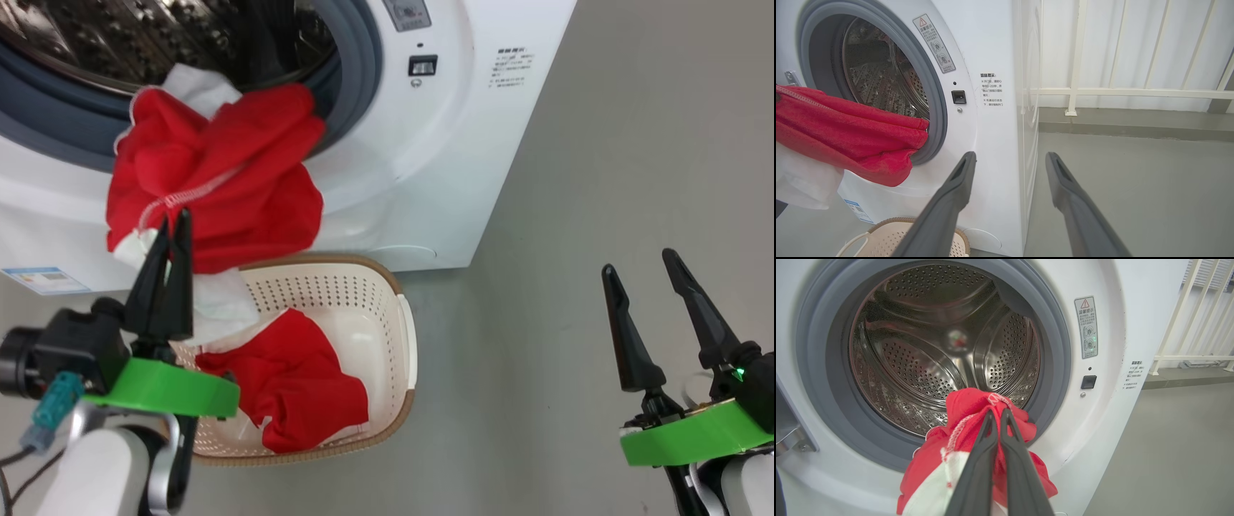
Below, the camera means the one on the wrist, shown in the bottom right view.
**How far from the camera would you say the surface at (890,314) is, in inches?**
16.0

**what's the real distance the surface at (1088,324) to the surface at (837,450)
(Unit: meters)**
0.364

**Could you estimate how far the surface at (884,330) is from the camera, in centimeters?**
41.7

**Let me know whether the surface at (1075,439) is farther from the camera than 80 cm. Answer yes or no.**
no

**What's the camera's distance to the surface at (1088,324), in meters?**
0.219

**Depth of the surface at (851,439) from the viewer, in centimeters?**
21.6

